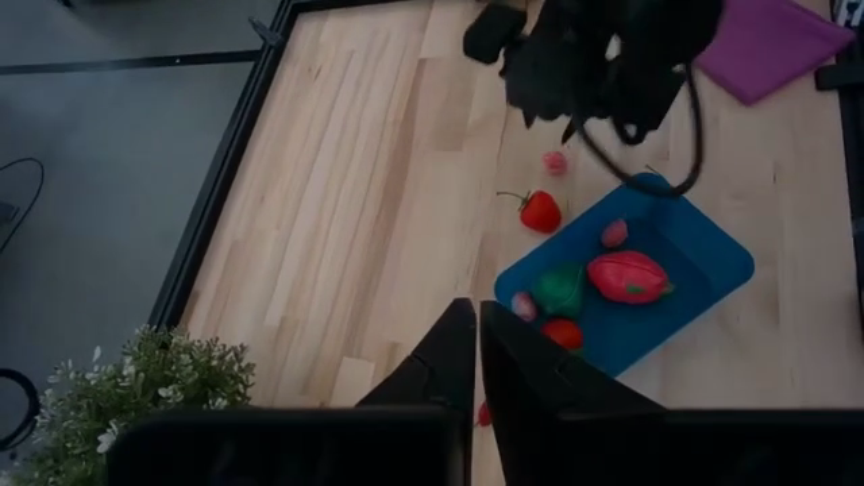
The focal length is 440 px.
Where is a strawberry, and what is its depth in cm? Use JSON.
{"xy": [537, 209], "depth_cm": 46.2}
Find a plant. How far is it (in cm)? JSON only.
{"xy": [176, 371], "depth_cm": 34.3}
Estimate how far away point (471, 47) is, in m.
0.393
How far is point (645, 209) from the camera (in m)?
0.444
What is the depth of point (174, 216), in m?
2.062
